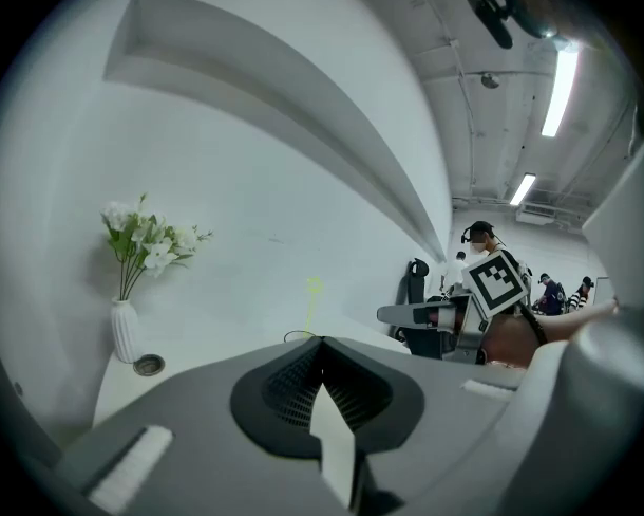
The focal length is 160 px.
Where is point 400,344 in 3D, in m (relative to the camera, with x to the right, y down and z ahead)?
(0.298, 0.326, 0.526)

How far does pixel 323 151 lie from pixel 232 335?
66.1cm

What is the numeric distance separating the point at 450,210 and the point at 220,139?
13.367ft

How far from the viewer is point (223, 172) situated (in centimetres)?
31.4

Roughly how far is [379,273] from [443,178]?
2.08 m

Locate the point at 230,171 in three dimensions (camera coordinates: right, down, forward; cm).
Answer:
(-21.9, -20.8, 32.5)

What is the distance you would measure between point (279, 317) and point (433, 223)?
5.027 feet

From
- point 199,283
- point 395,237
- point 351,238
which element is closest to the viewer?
point 199,283

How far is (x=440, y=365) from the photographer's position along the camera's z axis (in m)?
0.06

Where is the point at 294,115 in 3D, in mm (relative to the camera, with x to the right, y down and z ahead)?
(-87, -450, 400)

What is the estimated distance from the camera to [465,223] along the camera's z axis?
11.226 ft

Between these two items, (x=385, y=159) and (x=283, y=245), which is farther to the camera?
(x=385, y=159)

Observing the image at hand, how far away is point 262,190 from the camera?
39.2 cm

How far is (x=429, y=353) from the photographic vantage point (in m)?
0.19

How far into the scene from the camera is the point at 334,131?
19.70 inches

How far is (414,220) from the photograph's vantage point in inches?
51.86

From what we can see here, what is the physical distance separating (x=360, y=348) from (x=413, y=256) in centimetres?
167.7

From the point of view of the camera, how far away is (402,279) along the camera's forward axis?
1.35 metres

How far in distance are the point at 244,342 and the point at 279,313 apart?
0.453 ft

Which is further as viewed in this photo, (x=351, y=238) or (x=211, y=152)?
(x=351, y=238)

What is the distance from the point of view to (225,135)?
293mm

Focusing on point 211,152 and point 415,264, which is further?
point 415,264

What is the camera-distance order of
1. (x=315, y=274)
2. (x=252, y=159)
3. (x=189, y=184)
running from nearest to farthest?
(x=189, y=184) → (x=252, y=159) → (x=315, y=274)
